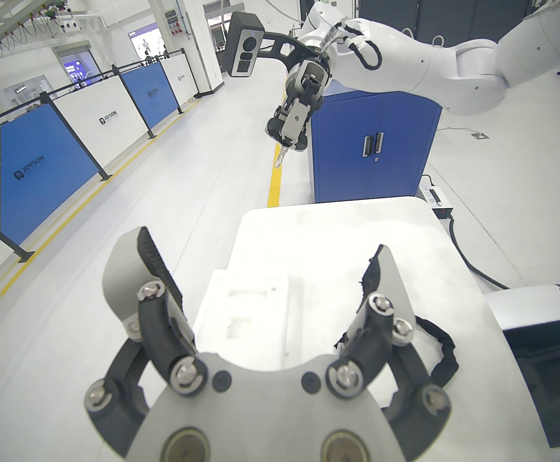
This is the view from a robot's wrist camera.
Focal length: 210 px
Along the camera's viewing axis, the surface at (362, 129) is 1.03 m out.
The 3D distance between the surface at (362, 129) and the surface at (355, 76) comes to 0.80 m.
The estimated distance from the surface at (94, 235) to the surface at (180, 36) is 5.02 m.
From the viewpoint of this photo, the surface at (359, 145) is 1.08 m away.
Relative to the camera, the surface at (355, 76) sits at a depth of 0.34 m.
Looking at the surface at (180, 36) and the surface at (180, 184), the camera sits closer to the surface at (180, 184).
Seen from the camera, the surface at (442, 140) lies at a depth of 2.00 m.
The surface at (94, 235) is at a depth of 1.95 m.
